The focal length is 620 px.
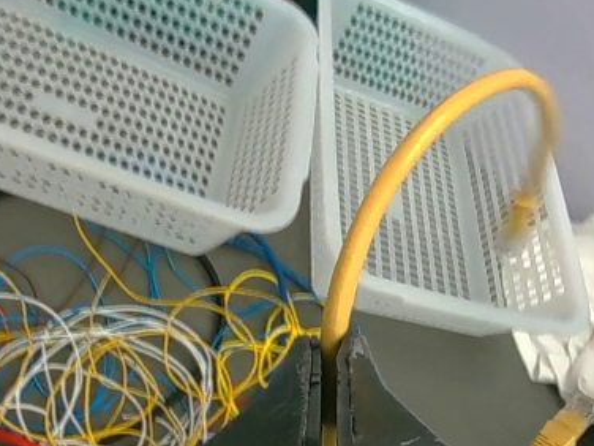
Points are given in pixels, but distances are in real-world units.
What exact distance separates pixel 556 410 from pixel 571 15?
421 mm

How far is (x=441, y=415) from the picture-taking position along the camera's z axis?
1.744 feet

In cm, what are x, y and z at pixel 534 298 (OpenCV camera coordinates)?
(22.7, 7.1, 57.4)

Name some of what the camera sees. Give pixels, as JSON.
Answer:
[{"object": "thick yellow cable", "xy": [419, 147]}]

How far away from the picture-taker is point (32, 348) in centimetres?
40.3

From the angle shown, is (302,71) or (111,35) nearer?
(302,71)

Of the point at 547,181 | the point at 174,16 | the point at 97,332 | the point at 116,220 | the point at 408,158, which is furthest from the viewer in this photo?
the point at 547,181

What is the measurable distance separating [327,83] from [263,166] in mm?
105

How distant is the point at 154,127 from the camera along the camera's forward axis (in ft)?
1.798

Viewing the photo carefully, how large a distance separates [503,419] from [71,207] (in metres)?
0.419

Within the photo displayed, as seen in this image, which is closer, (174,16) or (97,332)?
(97,332)

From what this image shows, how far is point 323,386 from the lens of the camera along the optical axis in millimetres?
115

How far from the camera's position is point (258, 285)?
520 millimetres

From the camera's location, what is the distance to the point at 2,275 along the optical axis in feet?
1.398

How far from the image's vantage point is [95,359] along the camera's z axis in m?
0.420

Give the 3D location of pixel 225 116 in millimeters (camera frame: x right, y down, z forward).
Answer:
(-67, -99, 595)

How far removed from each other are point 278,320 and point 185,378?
9.8cm

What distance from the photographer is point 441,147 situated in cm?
72.5
